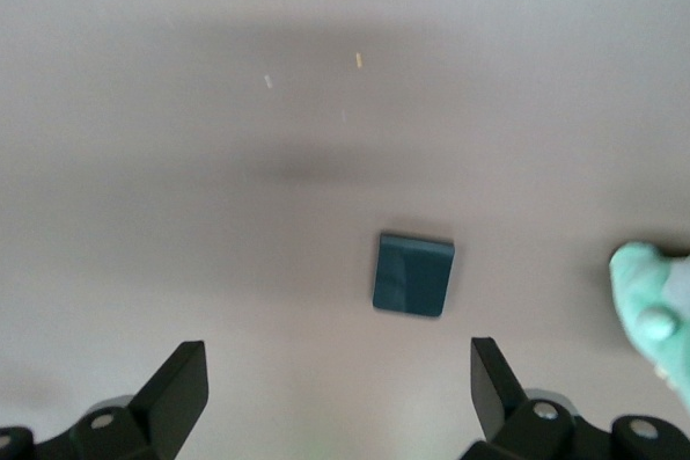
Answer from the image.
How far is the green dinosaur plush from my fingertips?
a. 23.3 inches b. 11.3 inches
b. 11.3 inches
